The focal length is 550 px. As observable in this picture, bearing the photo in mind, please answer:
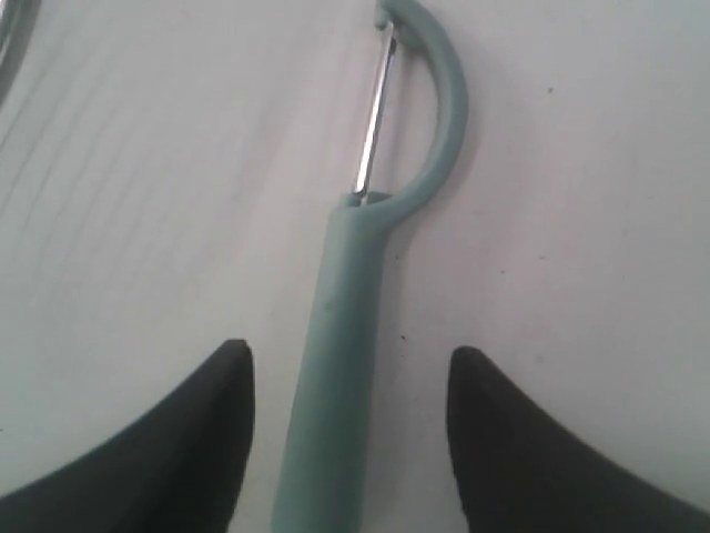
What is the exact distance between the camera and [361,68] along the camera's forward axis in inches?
6.44

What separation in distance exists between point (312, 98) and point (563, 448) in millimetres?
118

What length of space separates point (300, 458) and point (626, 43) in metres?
0.154

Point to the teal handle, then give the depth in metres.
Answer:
(345, 333), 0.148 metres

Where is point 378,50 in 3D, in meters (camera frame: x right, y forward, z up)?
(0.008, 0.164, 0.058)

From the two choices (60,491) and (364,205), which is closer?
(60,491)

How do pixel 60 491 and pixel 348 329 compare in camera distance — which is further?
pixel 348 329

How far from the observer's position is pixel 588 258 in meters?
0.167

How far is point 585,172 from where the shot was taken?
167mm

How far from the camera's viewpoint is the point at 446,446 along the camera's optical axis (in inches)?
6.49

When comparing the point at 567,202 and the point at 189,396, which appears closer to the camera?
the point at 189,396

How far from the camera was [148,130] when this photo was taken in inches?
6.31

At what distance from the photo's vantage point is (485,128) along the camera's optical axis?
16.5 centimetres

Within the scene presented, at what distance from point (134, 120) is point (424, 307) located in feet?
0.332

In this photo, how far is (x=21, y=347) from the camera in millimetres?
159

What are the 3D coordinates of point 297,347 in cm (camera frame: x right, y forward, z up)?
(-1.6, 16.3, -3.1)

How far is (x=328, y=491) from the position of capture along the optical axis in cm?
14.4

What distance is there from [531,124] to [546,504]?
12.3 cm
